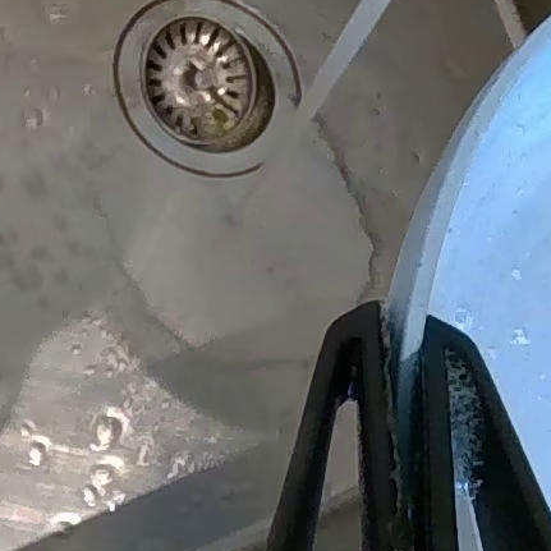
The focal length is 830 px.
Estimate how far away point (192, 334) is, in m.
0.47
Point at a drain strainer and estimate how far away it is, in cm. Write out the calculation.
Pixel: (201, 59)
Opposite edges: (122, 37), (270, 118)
Apparent size = sqrt((270 - 122)^2 + (118 - 37)^2) = 169 px
True size ≈ 9.8 cm
Distance = focal length * true size / apparent size = 830 * 9.8 / 169 = 48.1 cm
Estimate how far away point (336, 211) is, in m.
0.52
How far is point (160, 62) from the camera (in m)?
0.49
